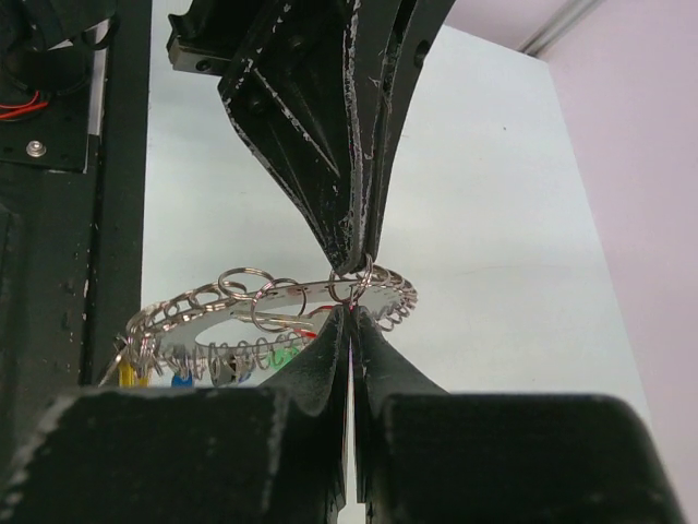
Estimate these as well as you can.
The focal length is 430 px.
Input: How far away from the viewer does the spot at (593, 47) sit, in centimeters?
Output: 73.8
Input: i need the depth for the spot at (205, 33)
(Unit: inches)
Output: 6.3
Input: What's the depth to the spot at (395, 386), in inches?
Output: 3.1
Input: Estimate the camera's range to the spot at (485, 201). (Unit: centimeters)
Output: 62.8
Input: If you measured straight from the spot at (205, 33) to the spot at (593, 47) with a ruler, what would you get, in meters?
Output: 0.803
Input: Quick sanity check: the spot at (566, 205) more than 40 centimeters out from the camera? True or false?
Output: True
